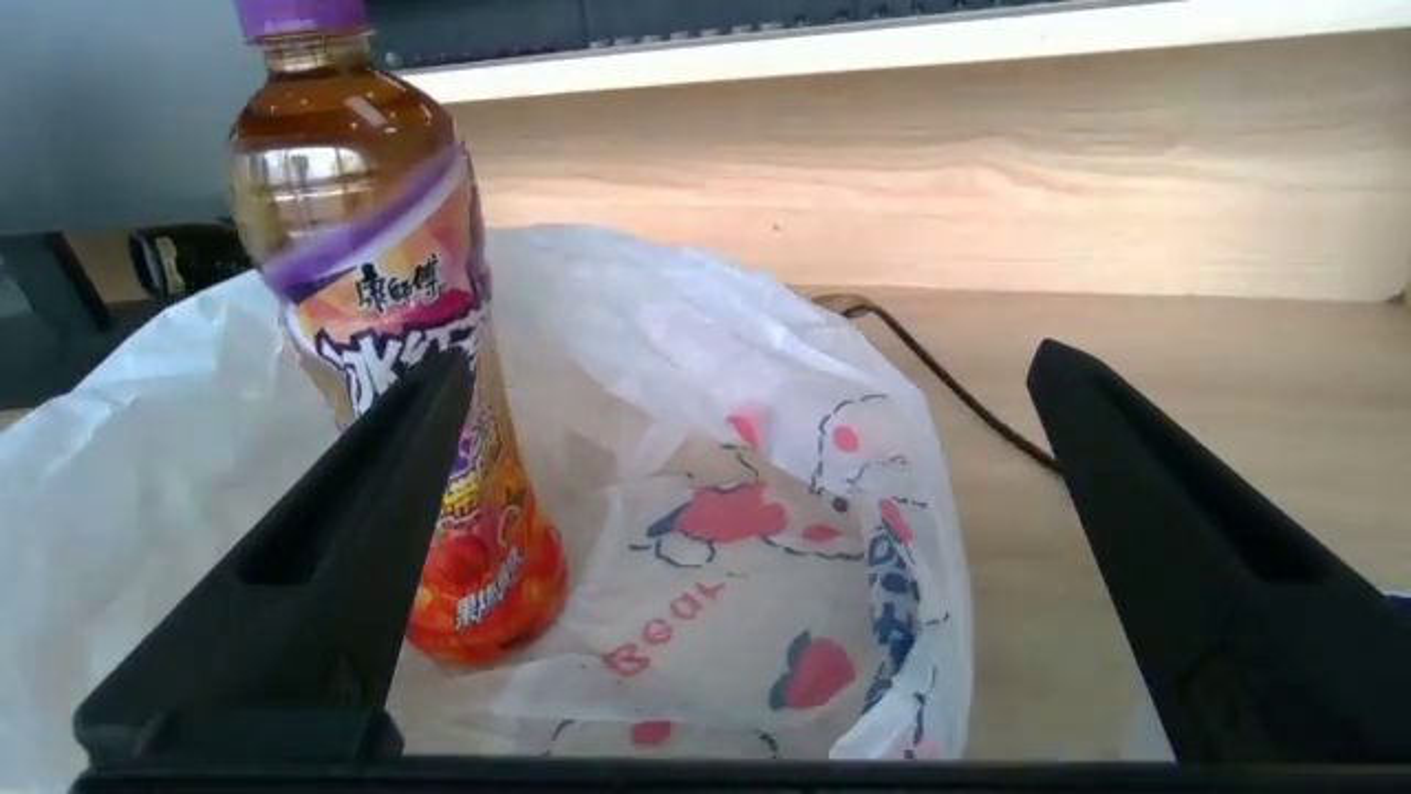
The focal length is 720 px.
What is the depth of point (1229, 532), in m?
0.082
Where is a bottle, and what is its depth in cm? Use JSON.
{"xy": [356, 195], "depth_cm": 18.6}
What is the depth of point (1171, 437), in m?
0.091
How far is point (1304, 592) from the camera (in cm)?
7.1
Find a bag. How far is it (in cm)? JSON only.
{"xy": [757, 638], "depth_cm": 26.0}
